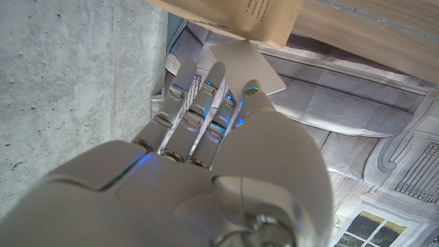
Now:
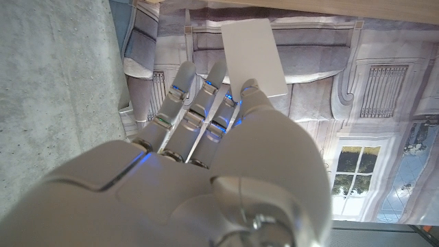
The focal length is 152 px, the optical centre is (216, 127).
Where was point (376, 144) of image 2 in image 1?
[403, 223]
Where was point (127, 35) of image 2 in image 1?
[177, 32]
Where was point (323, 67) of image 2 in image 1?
[371, 125]
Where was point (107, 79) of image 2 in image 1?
[148, 67]
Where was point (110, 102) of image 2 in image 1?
[145, 89]
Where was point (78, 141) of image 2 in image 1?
[110, 122]
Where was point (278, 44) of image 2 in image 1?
[327, 86]
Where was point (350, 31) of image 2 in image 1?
[419, 98]
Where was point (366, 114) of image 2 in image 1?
[403, 190]
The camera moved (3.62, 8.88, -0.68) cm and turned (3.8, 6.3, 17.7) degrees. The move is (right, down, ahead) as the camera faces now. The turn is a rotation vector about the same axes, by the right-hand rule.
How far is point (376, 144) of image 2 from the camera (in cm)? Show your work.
Match in image 1: (403, 223)
Lens distortion: small, but non-square pixels can throw off triangulation
Depth by eye ≈ 65.4 cm
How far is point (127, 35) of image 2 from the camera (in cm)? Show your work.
Match in image 1: (177, 32)
Lens distortion: small, but non-square pixels can throw off triangulation
Depth by eye ≈ 51.3 cm
